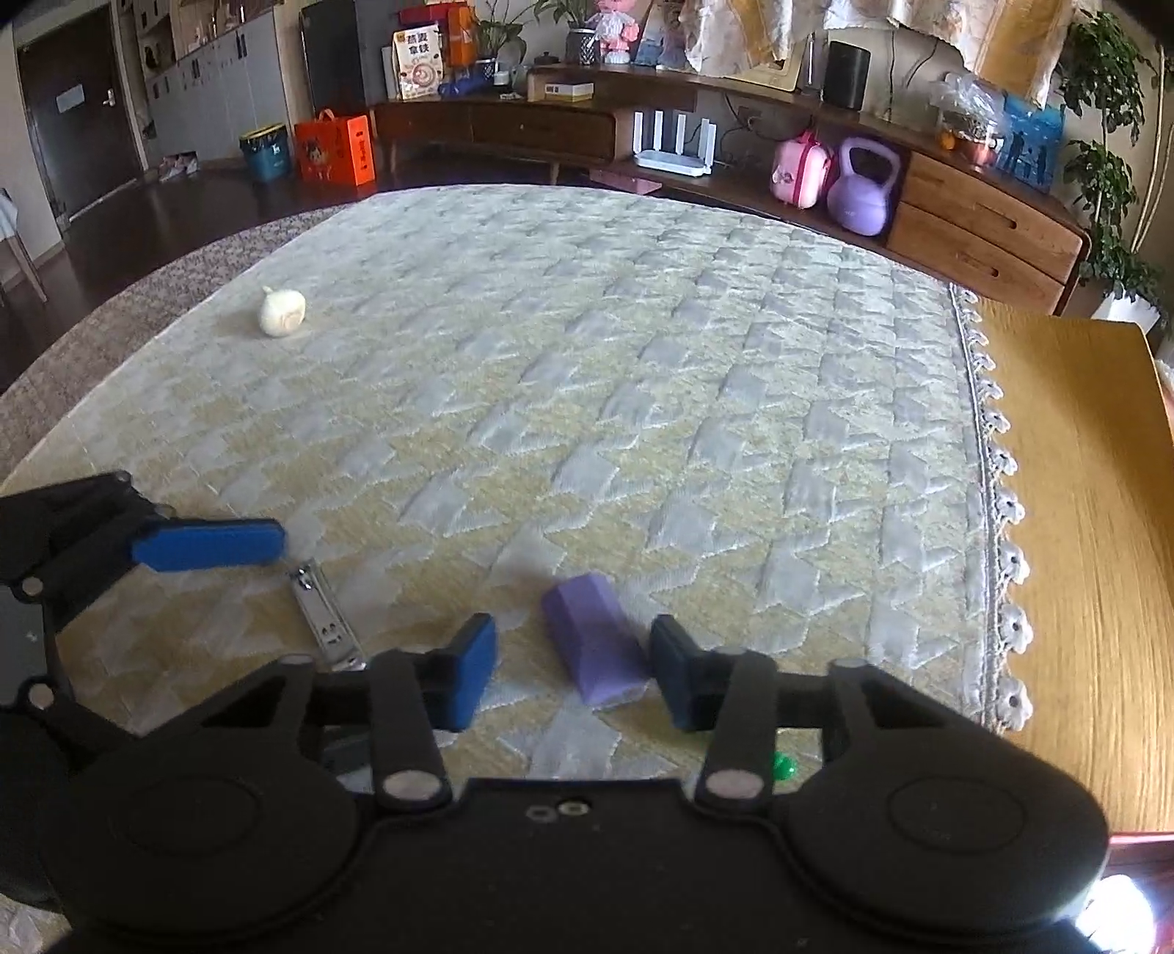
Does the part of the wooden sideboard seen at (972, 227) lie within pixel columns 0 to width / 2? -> no
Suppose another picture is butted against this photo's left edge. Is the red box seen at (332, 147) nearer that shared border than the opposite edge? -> yes
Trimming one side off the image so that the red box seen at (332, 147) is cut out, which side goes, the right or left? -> left
